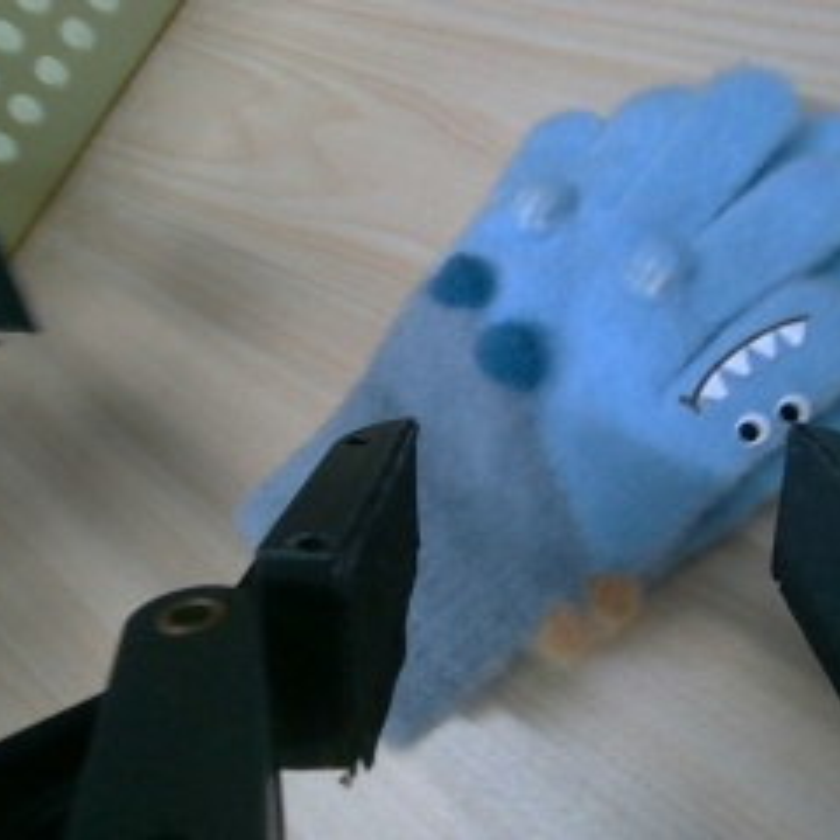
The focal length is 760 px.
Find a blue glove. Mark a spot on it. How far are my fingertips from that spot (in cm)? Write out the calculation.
Where the fingertips would meet: pixel (583, 478), depth ≈ 11.2 cm
Blue glove: pixel (659, 351), depth ≈ 13.0 cm
Forward = object depth - fingertip depth = 13.0 - 11.2 = 1.8 cm
Right of the fingertips ≈ 1.5 cm
Down from the fingertips ≈ -2.0 cm
Distance = √(forward² + right² + down²) = √(1.8² + 1.5² + (-2.0)²) = 3.1 cm
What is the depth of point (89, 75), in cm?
25.3
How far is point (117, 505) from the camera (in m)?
0.20
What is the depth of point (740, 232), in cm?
13.4
